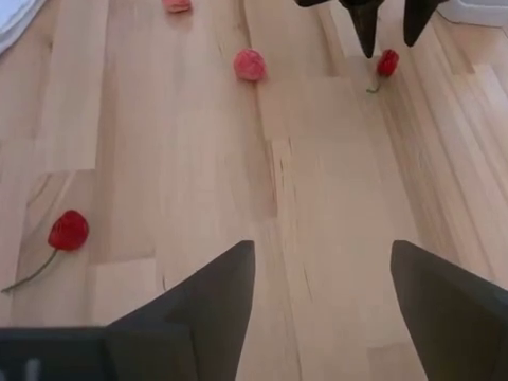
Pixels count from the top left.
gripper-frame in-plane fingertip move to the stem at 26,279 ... left 19.7 cm and down 8.4 cm
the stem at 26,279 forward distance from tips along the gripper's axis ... 10.3 cm
